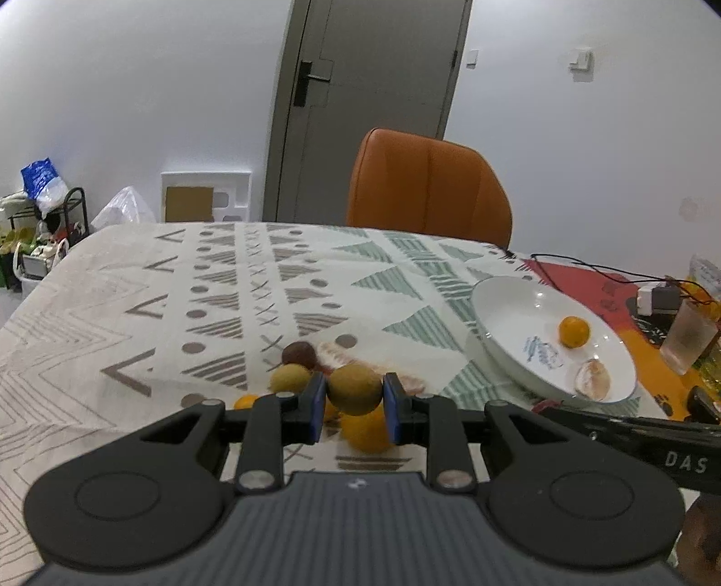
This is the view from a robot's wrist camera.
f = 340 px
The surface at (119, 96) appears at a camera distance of 109.1 centimetres.
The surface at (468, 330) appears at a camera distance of 33.5 centimetres.
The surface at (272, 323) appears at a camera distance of 28.1 centimetres.
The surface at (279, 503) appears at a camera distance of 5.2 centimetres.
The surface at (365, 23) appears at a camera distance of 125.1 centimetres.
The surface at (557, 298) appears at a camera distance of 37.5 centimetres.
